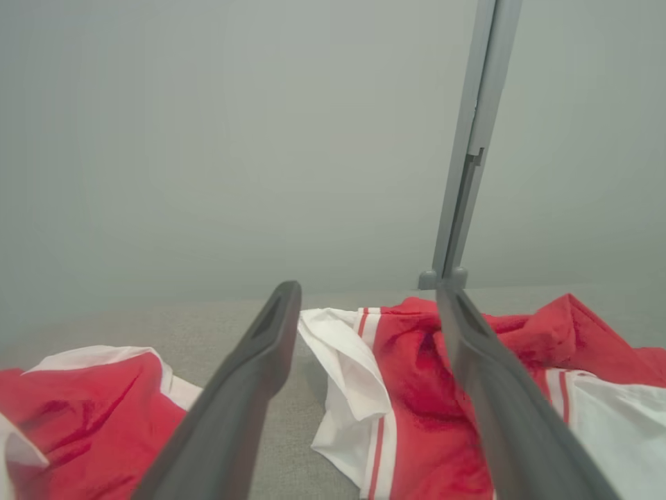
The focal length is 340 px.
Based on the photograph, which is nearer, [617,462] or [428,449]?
[617,462]

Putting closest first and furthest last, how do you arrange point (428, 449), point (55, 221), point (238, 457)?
point (238, 457), point (428, 449), point (55, 221)

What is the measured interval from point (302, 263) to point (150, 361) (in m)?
0.398

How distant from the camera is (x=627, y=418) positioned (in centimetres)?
16.9

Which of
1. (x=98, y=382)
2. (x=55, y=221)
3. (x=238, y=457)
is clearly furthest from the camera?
(x=55, y=221)

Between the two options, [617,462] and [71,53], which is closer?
[617,462]

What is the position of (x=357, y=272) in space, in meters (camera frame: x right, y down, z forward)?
(0.049, 0.046, 0.696)

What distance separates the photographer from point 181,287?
2.219ft

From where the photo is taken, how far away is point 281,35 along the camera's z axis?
48.6 cm

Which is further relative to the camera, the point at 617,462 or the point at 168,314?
the point at 168,314

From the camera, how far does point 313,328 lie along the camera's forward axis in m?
0.258

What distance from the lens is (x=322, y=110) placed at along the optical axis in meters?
0.539

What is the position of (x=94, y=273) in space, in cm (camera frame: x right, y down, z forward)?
(-42.3, 4.2, 64.6)

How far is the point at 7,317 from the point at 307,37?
2.412 feet

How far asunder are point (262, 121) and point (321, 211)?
179 millimetres

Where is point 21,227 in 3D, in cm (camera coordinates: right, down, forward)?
(-51.0, -3.7, 59.4)

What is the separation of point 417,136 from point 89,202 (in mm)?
548

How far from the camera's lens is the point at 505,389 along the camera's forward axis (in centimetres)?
6.6

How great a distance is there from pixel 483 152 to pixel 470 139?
0.035 metres

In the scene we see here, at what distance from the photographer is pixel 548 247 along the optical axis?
71.2 cm

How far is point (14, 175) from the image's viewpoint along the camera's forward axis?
551 mm

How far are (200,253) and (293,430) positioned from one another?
1.510 feet

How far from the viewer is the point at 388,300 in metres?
0.419
